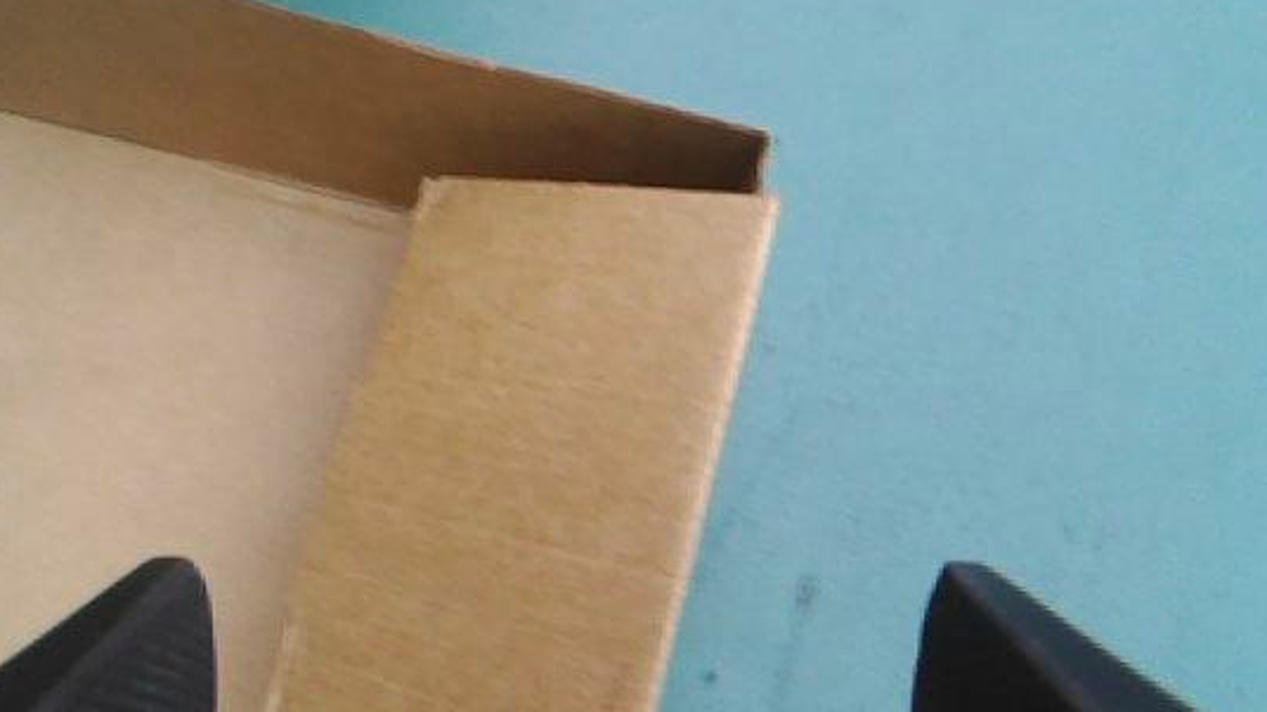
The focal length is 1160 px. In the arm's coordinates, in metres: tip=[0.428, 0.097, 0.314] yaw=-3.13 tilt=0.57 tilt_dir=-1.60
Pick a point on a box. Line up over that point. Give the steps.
Box: at (135, 301)
Where the gripper would land: (538, 614)
Error right in the image ≈ -0.119 m
Error up in the image ≈ 0.086 m
Image right, in the arm's axes = (cos(yaw), sin(yaw)) = (cos(-3.13), sin(-3.13)) = (-1.000, -0.012)
Image up, in the arm's axes = (-sin(yaw), cos(yaw)) = (0.012, -1.000)
Move = error right × image right + error up × image up = -0.119 × (-1.000, -0.012) + 0.086 × (0.012, -1.000) = (0.120, -0.085) m
Goal = tip + move = (0.428, 0.097) + (0.120, -0.085) = (0.548, 0.012) m
Length of the move = √(0.120² + (-0.085)²) = 0.147 m
Lined up to begin with (within 0.02 m)? 0.147 ≥ 0.02, so no
